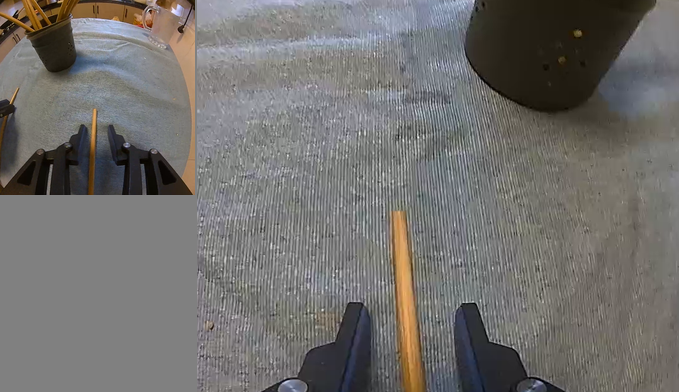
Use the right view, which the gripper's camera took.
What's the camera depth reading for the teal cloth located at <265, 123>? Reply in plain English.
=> The teal cloth located at <265, 123> sits 15.5 centimeters from the camera.
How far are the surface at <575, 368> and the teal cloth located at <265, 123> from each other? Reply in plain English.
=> The distance separating the surface at <575, 368> and the teal cloth located at <265, 123> is roughly 16.0 centimeters.
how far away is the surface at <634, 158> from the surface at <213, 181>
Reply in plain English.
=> The surface at <634, 158> lies at a distance from the surface at <213, 181> of about 19.6 centimeters.
